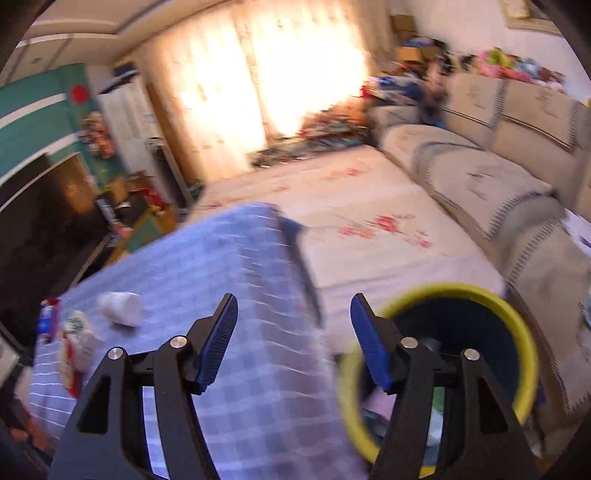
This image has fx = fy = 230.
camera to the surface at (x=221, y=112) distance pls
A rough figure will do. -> About 7 ft
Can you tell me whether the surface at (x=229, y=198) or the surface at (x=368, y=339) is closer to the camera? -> The surface at (x=368, y=339)
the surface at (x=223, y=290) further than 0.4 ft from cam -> Yep
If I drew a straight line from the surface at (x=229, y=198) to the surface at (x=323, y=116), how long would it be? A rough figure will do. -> About 5 ft
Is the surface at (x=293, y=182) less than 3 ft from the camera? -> Nope
